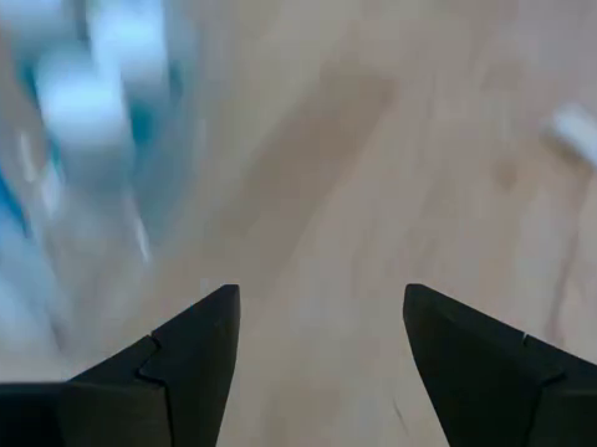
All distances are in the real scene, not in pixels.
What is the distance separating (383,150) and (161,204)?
0.441 ft

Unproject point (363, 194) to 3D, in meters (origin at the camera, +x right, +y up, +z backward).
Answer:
(0.037, 0.017, -0.234)

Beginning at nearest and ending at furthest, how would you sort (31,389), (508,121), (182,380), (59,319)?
(31,389), (182,380), (59,319), (508,121)

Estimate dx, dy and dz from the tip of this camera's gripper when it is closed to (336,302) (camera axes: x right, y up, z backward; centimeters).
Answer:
(1.3, -2.0, -9.7)

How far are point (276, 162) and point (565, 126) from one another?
21.1cm

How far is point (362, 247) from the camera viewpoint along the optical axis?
221 millimetres

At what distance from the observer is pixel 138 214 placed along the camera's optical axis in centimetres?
20.1

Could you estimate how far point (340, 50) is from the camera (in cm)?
27.2

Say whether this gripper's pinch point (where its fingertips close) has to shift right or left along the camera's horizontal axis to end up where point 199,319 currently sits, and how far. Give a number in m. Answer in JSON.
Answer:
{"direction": "left", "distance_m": 0.026}

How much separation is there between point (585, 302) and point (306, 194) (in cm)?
17.4

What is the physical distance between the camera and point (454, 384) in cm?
8.2

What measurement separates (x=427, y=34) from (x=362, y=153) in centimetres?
12.2

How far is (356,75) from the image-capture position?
0.875 ft

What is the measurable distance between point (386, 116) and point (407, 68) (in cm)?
4.6

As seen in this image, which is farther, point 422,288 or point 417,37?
point 417,37

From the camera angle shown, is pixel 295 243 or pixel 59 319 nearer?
pixel 59 319

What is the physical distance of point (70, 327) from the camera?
175 millimetres

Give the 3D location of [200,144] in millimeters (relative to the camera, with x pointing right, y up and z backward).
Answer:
(-55, 44, -224)

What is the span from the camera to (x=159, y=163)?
0.703ft

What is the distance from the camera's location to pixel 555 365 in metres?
0.064

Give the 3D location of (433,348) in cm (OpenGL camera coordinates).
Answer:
(3.0, -2.8, -9.0)

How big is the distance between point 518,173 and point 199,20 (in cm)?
22.8

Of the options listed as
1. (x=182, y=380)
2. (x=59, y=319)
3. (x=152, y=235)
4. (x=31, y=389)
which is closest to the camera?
(x=31, y=389)

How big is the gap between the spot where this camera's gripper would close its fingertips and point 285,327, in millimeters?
92

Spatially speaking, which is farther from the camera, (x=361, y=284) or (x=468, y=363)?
(x=361, y=284)

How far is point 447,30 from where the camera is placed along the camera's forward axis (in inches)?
11.90

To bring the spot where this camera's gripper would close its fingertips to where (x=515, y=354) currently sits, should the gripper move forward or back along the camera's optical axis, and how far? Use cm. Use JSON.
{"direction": "back", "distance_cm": 4.2}
